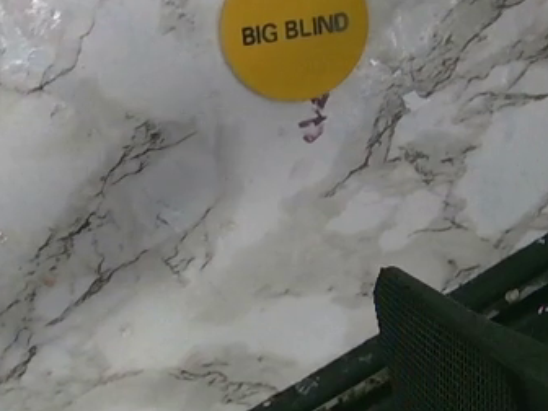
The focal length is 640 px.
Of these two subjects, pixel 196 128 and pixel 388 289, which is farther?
pixel 196 128

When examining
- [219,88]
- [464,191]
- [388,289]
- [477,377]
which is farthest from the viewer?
[464,191]

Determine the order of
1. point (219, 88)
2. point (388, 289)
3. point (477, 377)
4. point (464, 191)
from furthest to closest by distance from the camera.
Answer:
point (464, 191) > point (219, 88) > point (388, 289) > point (477, 377)

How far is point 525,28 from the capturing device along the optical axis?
0.727 ft

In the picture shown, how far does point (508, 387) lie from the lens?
89 mm

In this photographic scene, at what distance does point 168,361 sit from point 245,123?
0.097 metres

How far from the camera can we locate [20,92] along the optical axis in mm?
204

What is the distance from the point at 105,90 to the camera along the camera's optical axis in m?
0.207

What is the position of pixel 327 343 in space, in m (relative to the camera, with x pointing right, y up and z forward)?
(0.020, -0.053, 0.251)

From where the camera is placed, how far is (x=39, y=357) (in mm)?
236

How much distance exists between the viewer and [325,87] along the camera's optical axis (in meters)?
0.215

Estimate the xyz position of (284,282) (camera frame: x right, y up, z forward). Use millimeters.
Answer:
(3, -29, 240)

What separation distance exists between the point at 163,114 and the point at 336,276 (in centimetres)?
8.8

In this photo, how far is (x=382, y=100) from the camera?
0.222m

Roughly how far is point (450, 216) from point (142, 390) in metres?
0.135

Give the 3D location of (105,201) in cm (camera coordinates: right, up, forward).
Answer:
(-5.9, 0.1, 22.0)

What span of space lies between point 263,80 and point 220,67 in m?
0.015

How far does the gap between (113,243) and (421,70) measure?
12.2cm

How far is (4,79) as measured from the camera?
201 mm

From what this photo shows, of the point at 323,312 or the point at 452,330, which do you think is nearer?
the point at 452,330

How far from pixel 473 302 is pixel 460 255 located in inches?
0.92

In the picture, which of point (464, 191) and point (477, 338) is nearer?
point (477, 338)

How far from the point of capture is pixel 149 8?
0.660ft
